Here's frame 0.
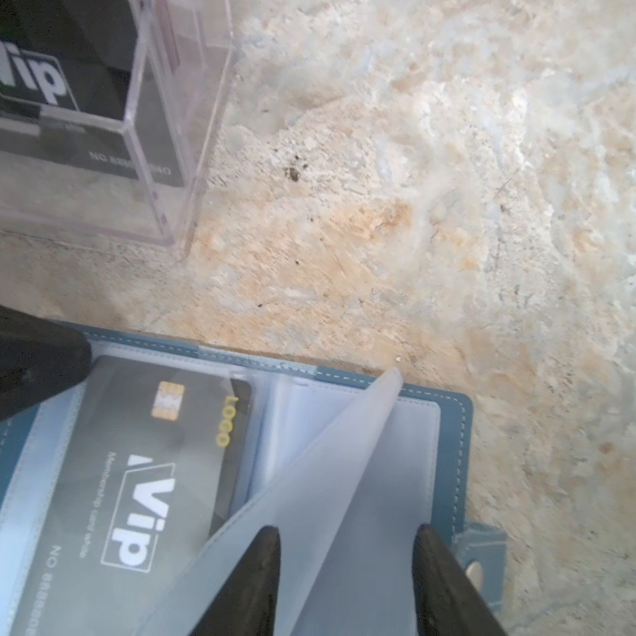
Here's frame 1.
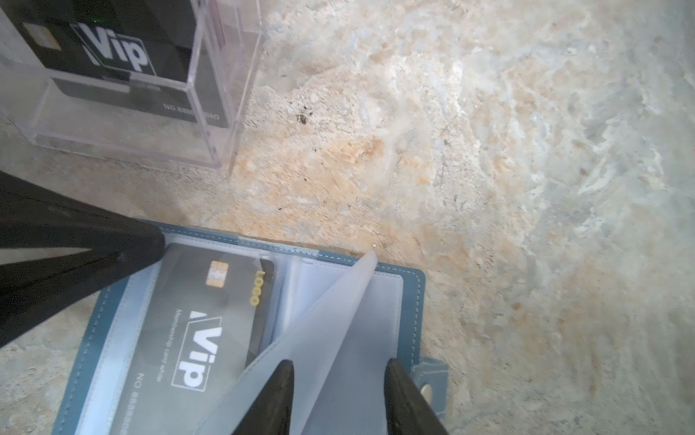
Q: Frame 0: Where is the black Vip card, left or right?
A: Left.
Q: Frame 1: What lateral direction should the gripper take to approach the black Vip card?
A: Left.
